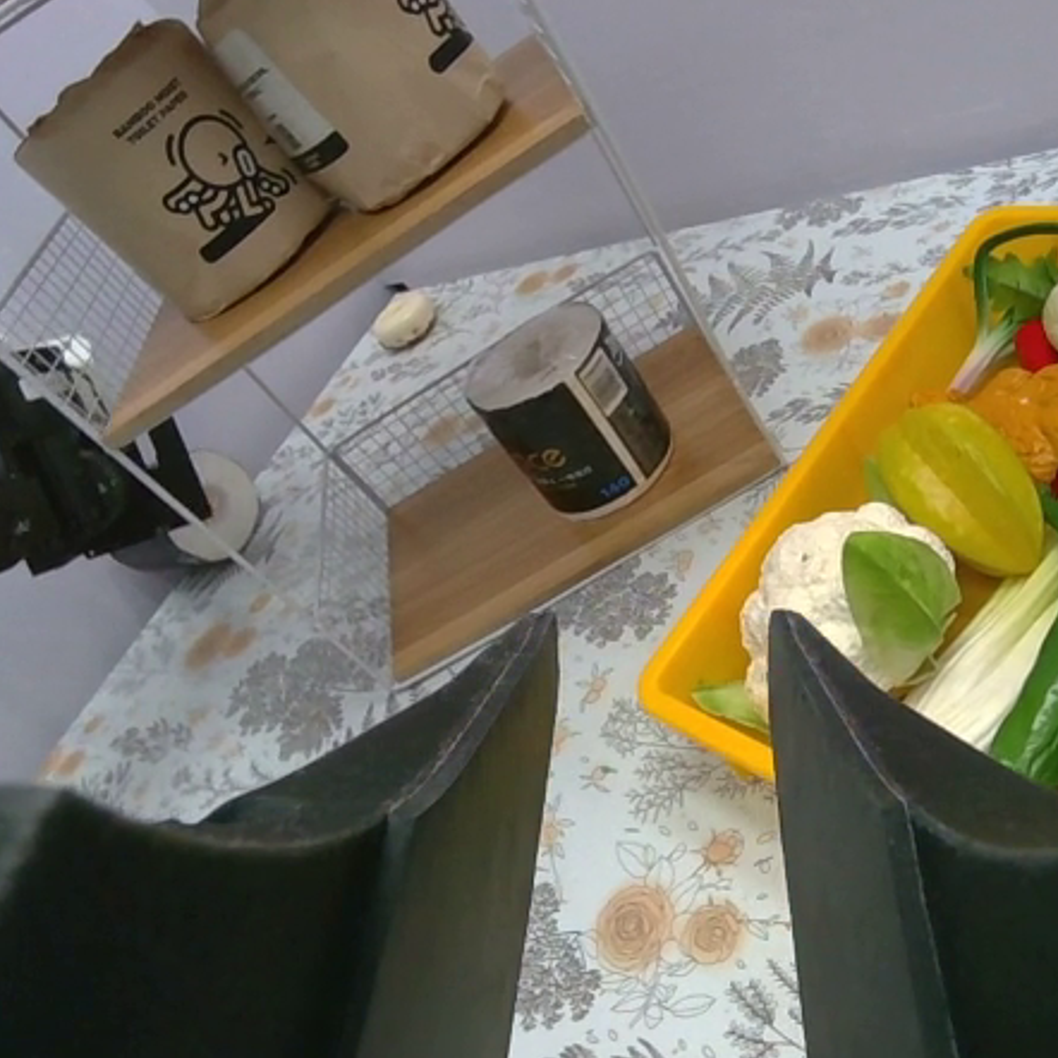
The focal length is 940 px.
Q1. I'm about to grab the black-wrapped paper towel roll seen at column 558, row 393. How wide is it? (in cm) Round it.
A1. 10

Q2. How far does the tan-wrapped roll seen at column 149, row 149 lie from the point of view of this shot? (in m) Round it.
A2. 0.44

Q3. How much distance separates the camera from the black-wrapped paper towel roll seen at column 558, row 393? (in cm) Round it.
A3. 56

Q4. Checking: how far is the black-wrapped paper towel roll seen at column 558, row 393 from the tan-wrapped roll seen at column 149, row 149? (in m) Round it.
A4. 0.24

